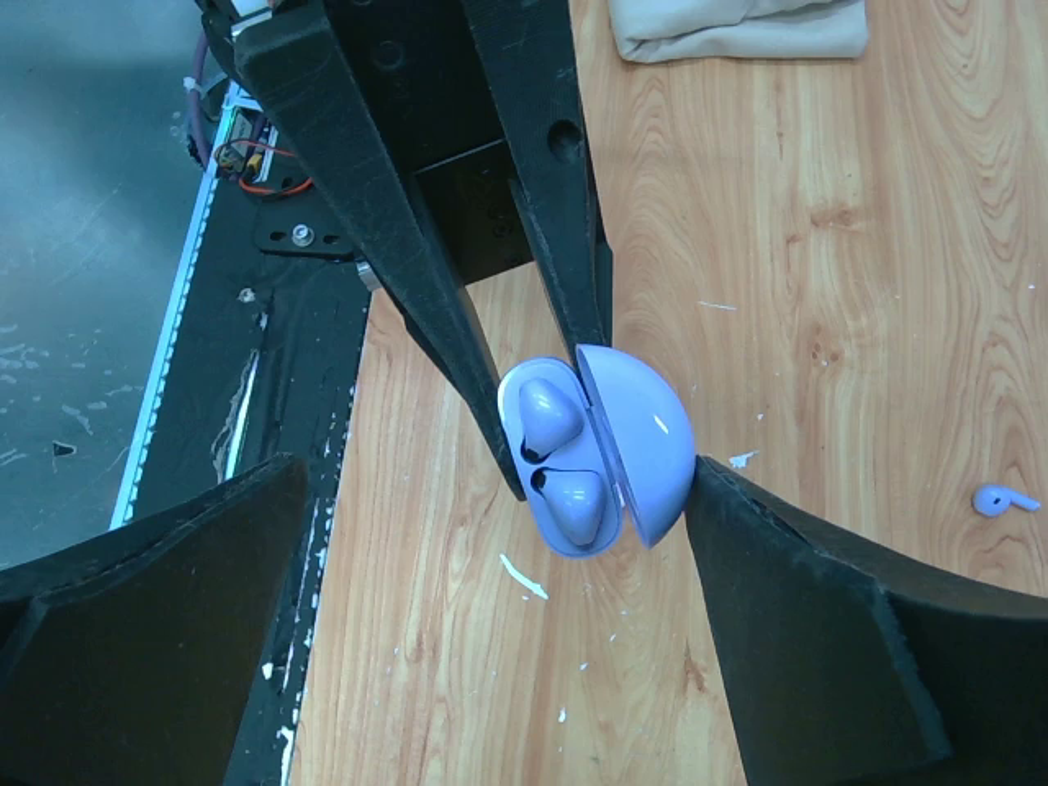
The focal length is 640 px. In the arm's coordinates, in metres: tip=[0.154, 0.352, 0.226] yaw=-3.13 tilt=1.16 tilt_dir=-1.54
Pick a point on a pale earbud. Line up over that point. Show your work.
Pale earbud: pixel (551, 418)
Going straight down, the gripper lands at: (519, 537)
Offset right in the image ≈ 0.014 m
Offset up in the image ≈ 0.010 m
Image right, in the arm's axes = (cos(yaw), sin(yaw)) = (cos(-3.13), sin(-3.13)) = (-1.000, -0.012)
Image up, in the arm's axes = (-sin(yaw), cos(yaw)) = (0.012, -1.000)
Move = offset right · image right + offset up · image up = 0.014 · (-1.000, -0.012) + 0.010 · (0.012, -1.000) = (-0.014, -0.010) m
Target = tip + move = (0.154, 0.352) + (-0.014, -0.010) = (0.140, 0.342) m
Length of the move = √((-0.014)² + (-0.010)²) = 0.017 m
Lined up to begin with (within 0.02 m)? 0.017 < 0.02, so yes
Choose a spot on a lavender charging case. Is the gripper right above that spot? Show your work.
Lavender charging case: pixel (634, 442)
Going straight down, the gripper lands at: (519, 537)
Offset right in the image ≈ 0.031 m
Offset up in the image ≈ 0.003 m
Image right, in the arm's axes = (cos(yaw), sin(yaw)) = (cos(-3.13), sin(-3.13)) = (-1.000, -0.012)
Image up, in the arm's axes = (-sin(yaw), cos(yaw)) = (0.012, -1.000)
Move = offset right · image right + offset up · image up = 0.031 · (-1.000, -0.012) + 0.003 · (0.012, -1.000) = (-0.031, -0.003) m
Target = tip + move = (0.154, 0.352) + (-0.031, -0.003) = (0.123, 0.349) m
Length of the move = √((-0.031)² + (-0.003)²) = 0.031 m
Lined up (within 0.02 m)? 0.031 ≥ 0.02, so no
